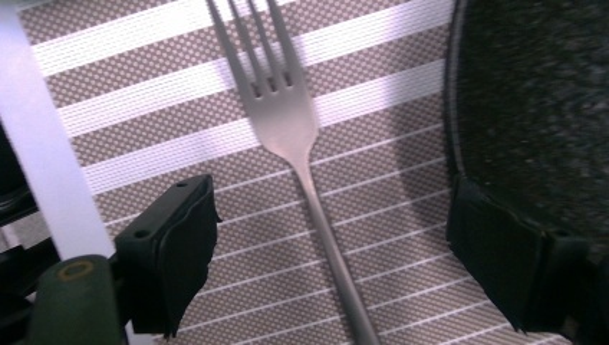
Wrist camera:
Distance, the fork at (302,154) to the spot at pixel (588,46)?
Answer: 0.103 m
what depth is the fork at (302,154) at
Answer: 0.117 m
Is the camera closer to the spot at pixel (494,134) than to the spot at pixel (428,311)?
Answer: yes
Is it the spot at pixel (200,160) or the spot at pixel (150,288) that's farther from the camera?
Answer: the spot at pixel (200,160)
Compute the depth of the spot at pixel (389,45) in camera coordinates.
Answer: 0.113 m
What distance separates the spot at pixel (349,216) from the camera?
Answer: 0.123 m
